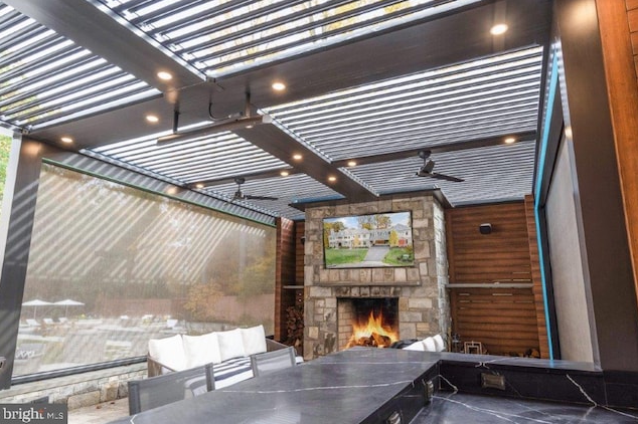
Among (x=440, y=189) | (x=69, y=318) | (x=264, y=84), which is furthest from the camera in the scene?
(x=440, y=189)

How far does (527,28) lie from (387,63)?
855 millimetres

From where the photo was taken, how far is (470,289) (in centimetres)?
693

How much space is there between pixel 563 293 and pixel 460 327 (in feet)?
8.76

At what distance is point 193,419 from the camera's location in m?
1.19

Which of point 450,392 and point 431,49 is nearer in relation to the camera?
point 450,392

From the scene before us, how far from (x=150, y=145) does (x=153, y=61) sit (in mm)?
1937

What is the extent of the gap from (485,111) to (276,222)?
17.9ft

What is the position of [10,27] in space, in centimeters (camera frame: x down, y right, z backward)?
(-119, -199, -250)

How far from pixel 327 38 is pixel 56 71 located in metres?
2.06

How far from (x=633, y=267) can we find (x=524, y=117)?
240cm

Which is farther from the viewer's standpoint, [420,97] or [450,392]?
[420,97]

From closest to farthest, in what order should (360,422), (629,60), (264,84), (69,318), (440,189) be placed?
1. (360,422)
2. (629,60)
3. (264,84)
4. (69,318)
5. (440,189)

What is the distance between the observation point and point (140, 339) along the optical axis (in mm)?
5061

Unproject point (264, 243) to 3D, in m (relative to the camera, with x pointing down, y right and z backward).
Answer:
(0.66, -1.13, -7.99)

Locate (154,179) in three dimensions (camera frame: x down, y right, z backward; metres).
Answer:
(-0.46, -2.33, -5.47)

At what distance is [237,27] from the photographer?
243 centimetres

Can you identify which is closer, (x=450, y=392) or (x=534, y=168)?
(x=450, y=392)

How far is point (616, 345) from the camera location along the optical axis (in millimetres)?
1579

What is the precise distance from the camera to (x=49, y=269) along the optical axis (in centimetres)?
412

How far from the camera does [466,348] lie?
21.8 ft

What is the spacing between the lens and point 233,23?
237 centimetres

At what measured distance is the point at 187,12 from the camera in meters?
2.30
